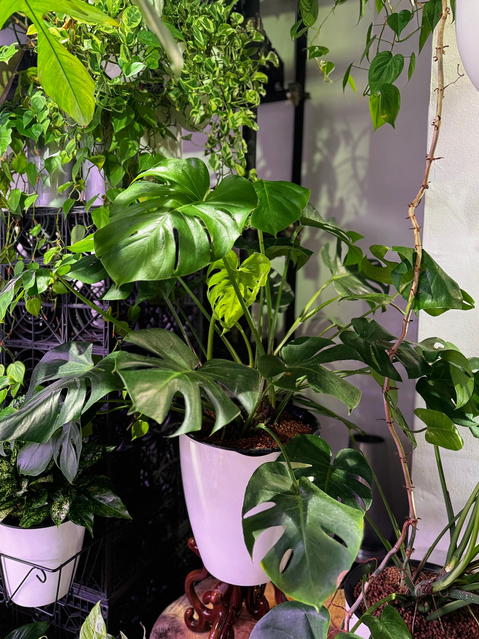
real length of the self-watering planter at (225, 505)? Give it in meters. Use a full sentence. The physical length of the self-watering planter at (225, 505) comes to roughly 0.267 m.
